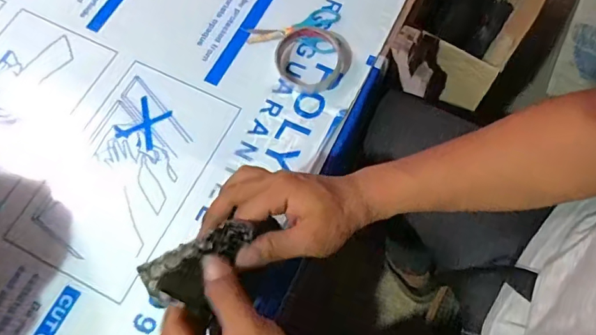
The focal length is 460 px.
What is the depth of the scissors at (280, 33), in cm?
61.0
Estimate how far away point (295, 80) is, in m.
0.58
